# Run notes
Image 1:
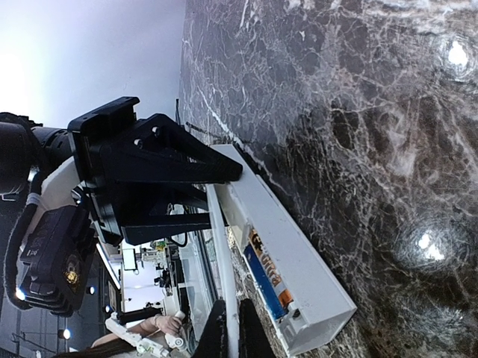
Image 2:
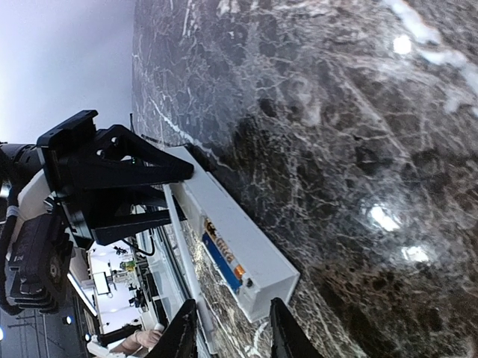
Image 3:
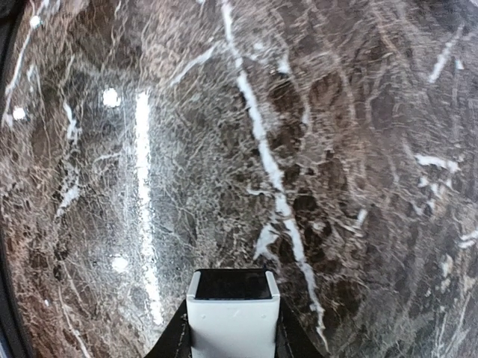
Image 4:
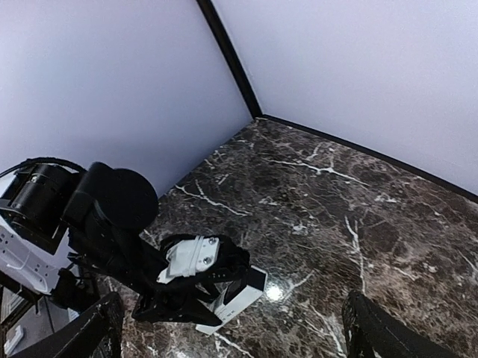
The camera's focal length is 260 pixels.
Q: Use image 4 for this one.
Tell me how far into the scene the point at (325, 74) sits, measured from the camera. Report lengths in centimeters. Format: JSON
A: {"estimate_cm": 52}
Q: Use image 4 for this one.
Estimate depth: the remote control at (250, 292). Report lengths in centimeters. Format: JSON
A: {"estimate_cm": 23}
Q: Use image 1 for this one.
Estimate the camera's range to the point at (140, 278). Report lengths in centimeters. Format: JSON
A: {"estimate_cm": 342}
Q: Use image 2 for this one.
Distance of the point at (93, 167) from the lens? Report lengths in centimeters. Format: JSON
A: {"estimate_cm": 14}
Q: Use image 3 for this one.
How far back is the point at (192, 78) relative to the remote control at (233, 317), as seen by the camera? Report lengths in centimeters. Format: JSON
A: {"estimate_cm": 6}
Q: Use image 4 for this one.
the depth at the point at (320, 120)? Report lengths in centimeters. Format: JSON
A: {"estimate_cm": 64}
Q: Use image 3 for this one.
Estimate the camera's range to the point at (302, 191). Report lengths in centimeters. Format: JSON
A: {"estimate_cm": 13}
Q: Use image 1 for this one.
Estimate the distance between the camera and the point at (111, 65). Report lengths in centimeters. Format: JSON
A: {"estimate_cm": 56}
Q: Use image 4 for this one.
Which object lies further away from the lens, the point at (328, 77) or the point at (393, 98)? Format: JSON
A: {"estimate": "point at (328, 77)"}
